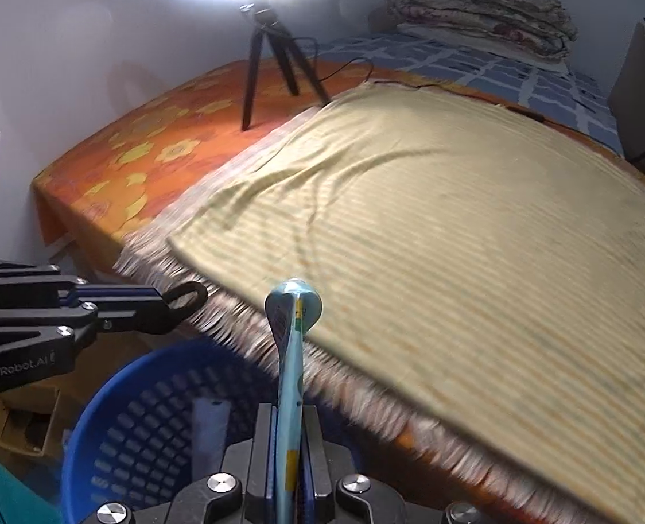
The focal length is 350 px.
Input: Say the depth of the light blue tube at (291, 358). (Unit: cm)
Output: 10.4
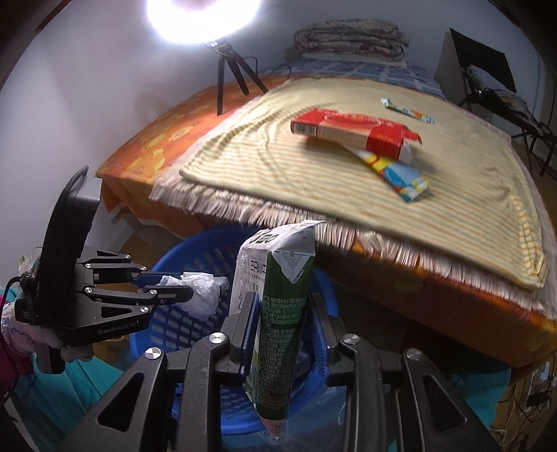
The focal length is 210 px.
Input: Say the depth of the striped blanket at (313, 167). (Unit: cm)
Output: 23.1
